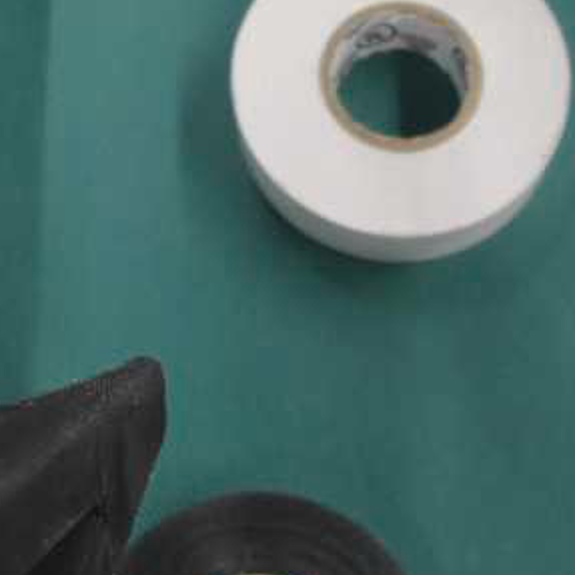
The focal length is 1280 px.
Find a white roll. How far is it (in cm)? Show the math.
Location: (373, 195)
Opposite edges: (233, 93), (567, 93)
Apparent size = 567 - 233 = 334 px
Actual size ≈ 7.4 cm
Distance = focal length × actual size / apparent size = 1280 × 7.4 / 334 = 28.4 cm
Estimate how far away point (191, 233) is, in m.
0.292
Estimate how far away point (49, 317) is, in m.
0.286
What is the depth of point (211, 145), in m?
0.298
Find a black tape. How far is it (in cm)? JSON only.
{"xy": [279, 535], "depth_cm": 25.9}
